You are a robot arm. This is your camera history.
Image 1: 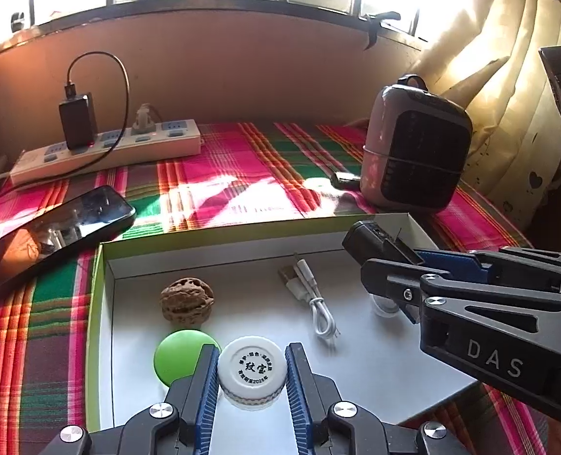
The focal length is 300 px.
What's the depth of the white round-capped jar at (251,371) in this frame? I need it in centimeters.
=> 9.9 cm
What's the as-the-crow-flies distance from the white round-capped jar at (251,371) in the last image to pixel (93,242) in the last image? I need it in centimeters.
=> 18.6 cm
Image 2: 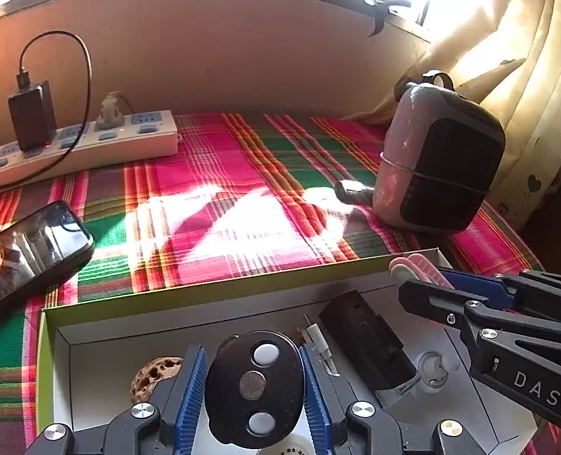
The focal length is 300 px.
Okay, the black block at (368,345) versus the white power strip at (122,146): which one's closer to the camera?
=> The black block
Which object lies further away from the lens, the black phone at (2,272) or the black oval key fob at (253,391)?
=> The black phone
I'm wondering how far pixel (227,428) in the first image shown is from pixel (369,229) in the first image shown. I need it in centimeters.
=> 13.3 cm
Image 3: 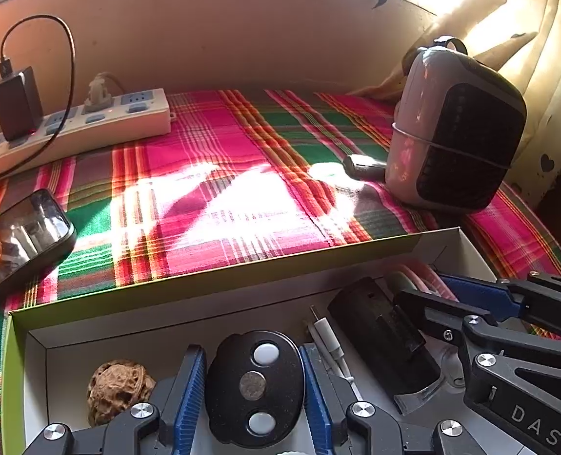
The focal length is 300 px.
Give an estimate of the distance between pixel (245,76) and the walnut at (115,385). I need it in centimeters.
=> 41.5 cm
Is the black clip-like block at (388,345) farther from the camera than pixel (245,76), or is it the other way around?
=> Pixel (245,76)
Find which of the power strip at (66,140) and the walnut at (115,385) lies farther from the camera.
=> The power strip
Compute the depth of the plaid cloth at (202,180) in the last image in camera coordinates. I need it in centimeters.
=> 21.1 cm
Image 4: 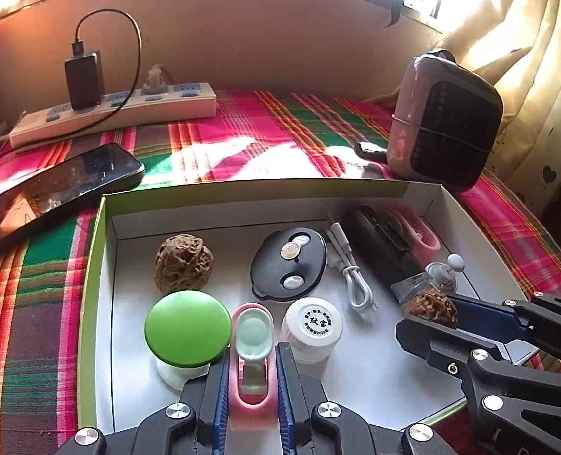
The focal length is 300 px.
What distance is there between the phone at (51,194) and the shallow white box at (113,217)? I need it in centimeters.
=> 8.2 cm
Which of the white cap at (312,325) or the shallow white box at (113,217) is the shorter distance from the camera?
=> The white cap
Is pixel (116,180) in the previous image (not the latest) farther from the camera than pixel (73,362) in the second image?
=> Yep
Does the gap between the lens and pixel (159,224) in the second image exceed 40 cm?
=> Nope
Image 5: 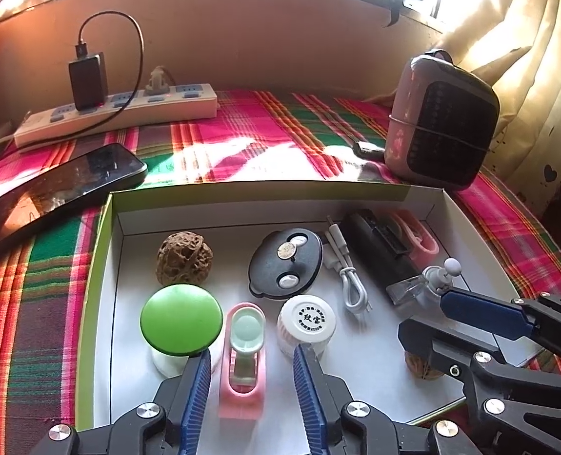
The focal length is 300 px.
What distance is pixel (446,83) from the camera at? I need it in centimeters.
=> 21.9 cm
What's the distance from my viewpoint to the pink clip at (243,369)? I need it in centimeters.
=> 10.6 cm
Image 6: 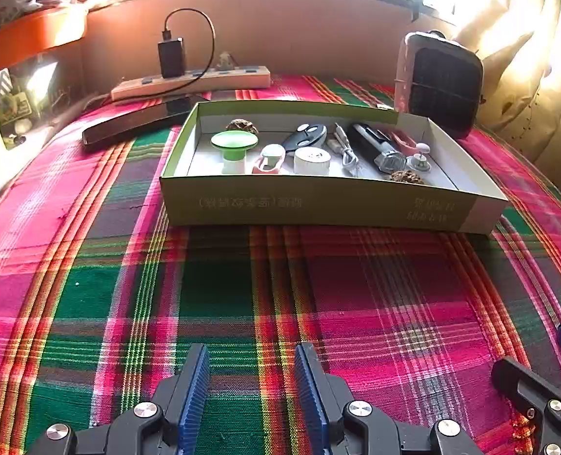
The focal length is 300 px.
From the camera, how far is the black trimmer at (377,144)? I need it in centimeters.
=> 24.6 cm
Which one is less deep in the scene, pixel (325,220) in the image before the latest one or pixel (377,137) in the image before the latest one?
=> Pixel (325,220) in the image before the latest one
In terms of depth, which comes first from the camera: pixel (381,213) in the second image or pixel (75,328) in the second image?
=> Pixel (75,328) in the second image
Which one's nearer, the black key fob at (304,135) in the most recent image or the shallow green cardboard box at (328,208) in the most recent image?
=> The shallow green cardboard box
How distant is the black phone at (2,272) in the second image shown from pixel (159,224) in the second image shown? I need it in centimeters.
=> 12.1 cm
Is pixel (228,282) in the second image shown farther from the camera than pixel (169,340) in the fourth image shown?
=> Yep
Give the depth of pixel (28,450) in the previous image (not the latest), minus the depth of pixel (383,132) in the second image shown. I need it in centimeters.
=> -41.1 cm
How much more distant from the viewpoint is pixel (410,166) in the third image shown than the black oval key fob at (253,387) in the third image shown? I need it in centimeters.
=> 10.7 cm
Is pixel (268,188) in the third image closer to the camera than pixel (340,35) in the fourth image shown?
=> Yep
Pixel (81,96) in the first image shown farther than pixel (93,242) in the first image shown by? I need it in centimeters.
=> 6.7 cm
